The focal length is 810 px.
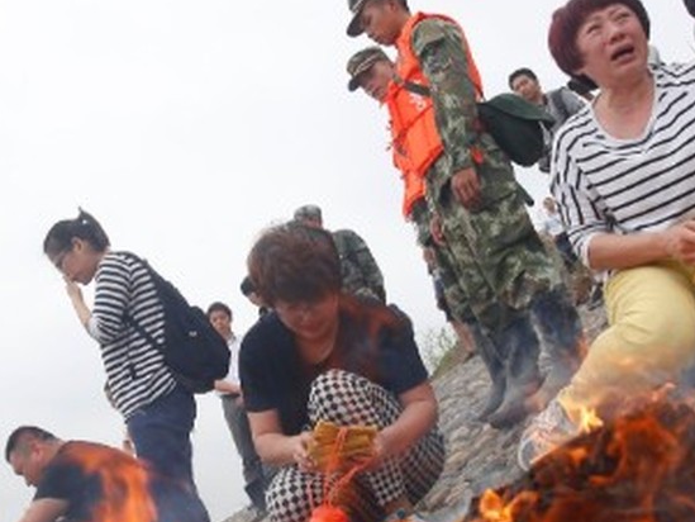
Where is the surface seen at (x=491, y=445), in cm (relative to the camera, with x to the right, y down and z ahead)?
(93, 122, 546)

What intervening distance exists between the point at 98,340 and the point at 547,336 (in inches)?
108

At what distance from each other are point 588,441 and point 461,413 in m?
5.94

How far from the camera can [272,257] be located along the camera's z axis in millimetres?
3633

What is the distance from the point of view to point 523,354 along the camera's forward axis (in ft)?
16.9

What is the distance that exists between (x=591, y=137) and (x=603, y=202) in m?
0.28

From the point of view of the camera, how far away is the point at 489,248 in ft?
15.9

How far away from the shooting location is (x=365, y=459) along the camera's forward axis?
3555 mm

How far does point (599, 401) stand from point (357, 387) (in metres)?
1.28

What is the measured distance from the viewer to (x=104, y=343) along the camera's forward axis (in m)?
4.98

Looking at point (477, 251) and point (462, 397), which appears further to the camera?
point (462, 397)

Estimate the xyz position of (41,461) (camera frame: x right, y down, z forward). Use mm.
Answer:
(-2215, 1446, 5656)

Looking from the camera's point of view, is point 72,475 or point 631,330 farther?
point 72,475

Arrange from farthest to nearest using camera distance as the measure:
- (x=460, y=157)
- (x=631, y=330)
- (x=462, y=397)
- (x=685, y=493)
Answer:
(x=462, y=397) → (x=460, y=157) → (x=631, y=330) → (x=685, y=493)

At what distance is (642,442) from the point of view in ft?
6.05

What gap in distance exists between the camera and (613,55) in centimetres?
346

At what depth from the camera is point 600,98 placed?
3.66 metres

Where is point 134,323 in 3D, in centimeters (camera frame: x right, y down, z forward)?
(-133, 39, 493)

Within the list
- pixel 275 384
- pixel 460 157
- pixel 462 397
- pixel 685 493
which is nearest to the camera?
pixel 685 493

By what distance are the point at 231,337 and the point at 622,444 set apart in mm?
8316

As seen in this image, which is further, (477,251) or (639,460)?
(477,251)

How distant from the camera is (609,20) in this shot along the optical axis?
3.46 meters

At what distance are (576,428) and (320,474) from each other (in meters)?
1.28
